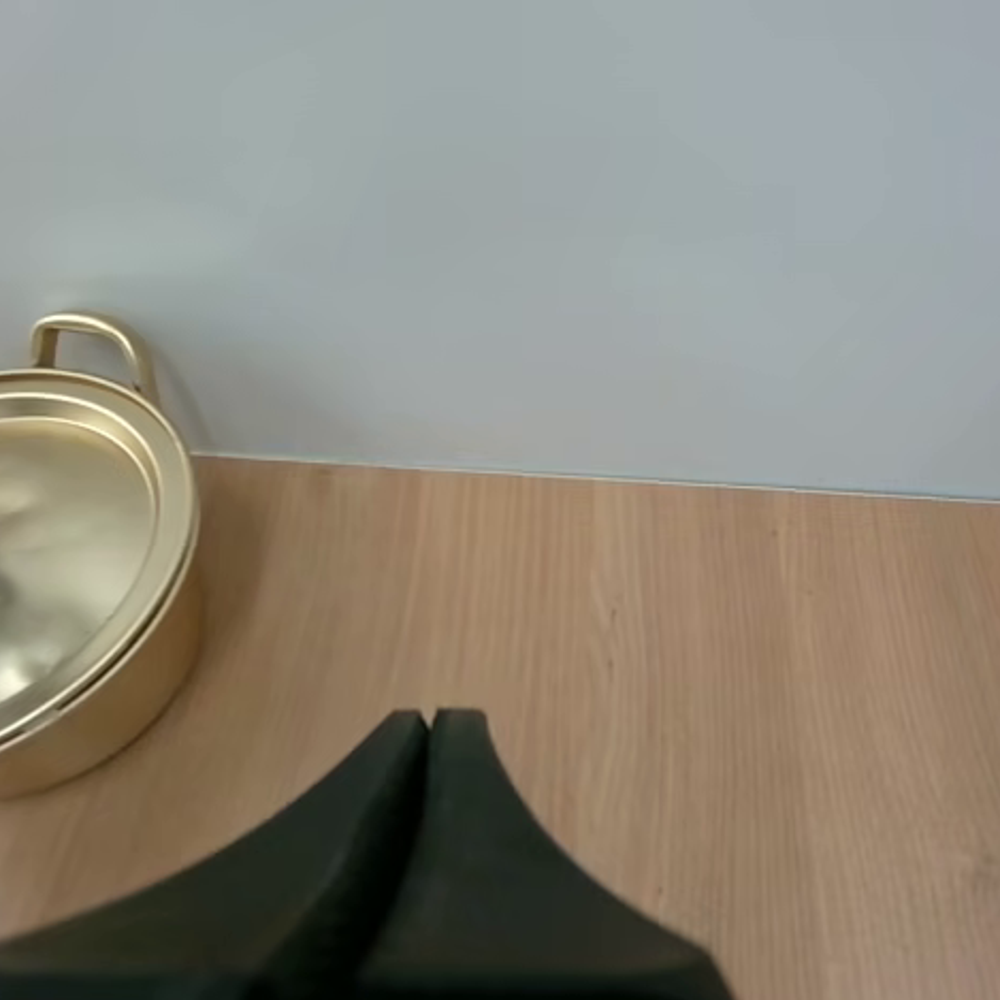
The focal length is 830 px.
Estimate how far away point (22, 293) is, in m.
0.335
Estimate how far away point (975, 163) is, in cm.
25.5
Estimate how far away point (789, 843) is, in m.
0.294
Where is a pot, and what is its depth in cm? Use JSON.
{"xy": [35, 642], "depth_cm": 26.5}
